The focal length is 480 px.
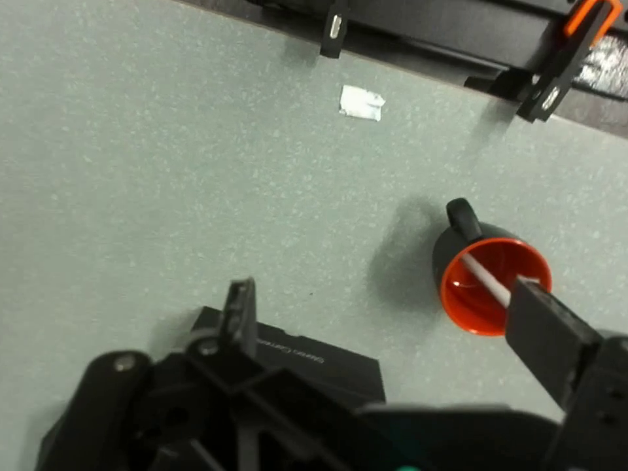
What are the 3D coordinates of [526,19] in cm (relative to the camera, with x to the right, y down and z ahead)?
(18.3, -18.6, 42.6)

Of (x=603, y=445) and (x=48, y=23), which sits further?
(x=48, y=23)

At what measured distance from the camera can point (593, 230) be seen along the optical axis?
0.485 metres

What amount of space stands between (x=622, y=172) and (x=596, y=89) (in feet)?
0.272

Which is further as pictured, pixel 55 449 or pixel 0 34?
pixel 0 34

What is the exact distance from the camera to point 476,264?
1.477ft

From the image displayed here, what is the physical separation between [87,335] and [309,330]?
0.859 feet

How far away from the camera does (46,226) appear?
511 mm

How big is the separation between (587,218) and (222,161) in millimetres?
363

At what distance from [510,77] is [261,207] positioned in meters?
0.266

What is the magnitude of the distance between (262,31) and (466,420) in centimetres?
42.3

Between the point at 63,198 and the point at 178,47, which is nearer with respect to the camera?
the point at 178,47

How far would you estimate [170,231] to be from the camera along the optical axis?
508mm

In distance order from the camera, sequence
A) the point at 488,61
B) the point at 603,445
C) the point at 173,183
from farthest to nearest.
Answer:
the point at 173,183, the point at 488,61, the point at 603,445

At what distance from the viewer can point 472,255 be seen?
1.622ft

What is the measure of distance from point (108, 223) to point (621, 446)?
0.509m

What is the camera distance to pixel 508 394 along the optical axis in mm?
550

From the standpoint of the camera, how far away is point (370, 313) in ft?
1.727

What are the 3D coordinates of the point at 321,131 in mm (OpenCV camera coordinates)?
(7, -101, 469)

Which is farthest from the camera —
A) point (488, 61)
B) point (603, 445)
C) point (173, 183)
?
point (173, 183)

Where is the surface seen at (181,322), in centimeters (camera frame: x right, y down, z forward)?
(-15.2, 9.9, 54.1)

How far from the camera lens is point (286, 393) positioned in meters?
0.091

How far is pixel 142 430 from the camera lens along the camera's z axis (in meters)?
0.104
